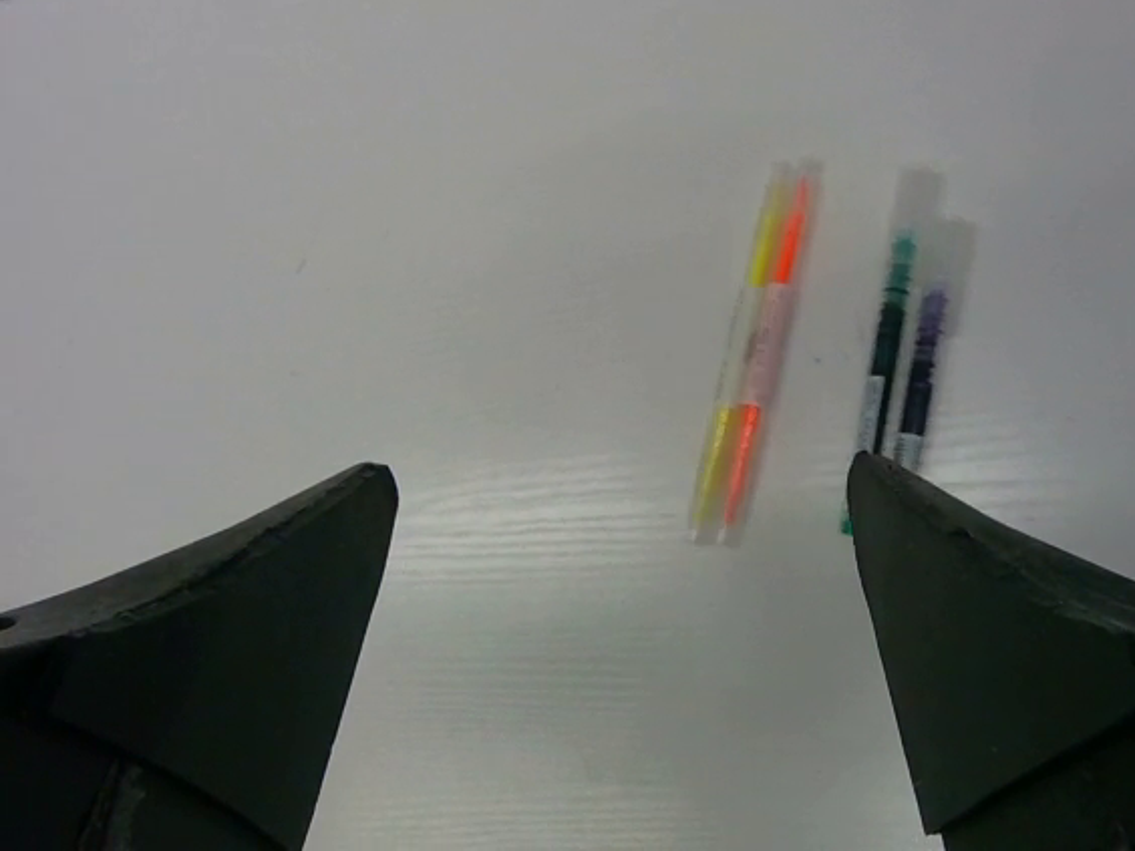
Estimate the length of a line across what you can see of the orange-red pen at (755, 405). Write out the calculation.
Physical size ≈ 15.1 cm
Edge pixels: (727, 541), (807, 165)
Size in pixels = √((807 - 727)² + (541 - 165)²) = 384 px
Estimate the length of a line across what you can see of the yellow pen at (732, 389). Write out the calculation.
Physical size ≈ 15.3 cm
Edge pixels: (700, 542), (780, 163)
Size in pixels = √((780 - 700)² + (542 - 163)²) = 387 px
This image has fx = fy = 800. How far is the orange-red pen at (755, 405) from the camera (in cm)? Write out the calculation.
Depth = focal length · physical size / size in pixels = 800 · 15.1 / 384 = 31.5 cm
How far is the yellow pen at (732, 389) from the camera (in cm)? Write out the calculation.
Depth = focal length · physical size / size in pixels = 800 · 15.3 / 387 = 31.6 cm
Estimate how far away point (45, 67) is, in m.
0.441
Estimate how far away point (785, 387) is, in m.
0.302
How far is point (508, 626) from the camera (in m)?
0.312
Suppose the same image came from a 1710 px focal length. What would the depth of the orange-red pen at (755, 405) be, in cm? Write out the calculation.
Depth = focal length · physical size / size in pixels = 1710 · 15.1 / 384 = 67.2 cm
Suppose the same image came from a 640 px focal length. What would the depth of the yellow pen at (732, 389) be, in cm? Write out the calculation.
Depth = focal length · physical size / size in pixels = 640 · 15.3 / 387 = 25.3 cm
